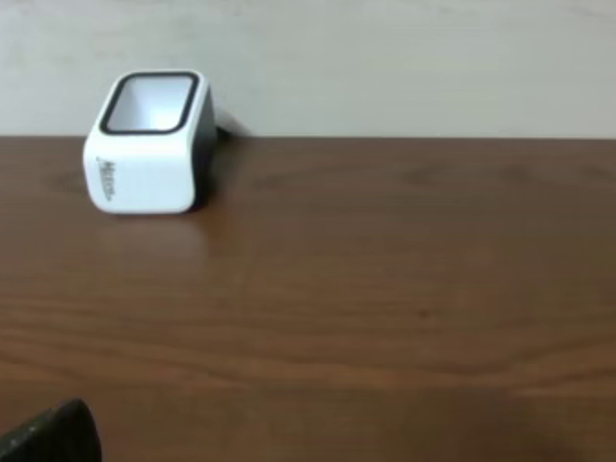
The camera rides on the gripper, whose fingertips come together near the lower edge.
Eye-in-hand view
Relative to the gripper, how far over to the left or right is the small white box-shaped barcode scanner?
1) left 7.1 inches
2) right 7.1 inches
1
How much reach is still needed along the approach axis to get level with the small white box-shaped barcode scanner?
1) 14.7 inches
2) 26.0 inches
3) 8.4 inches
1
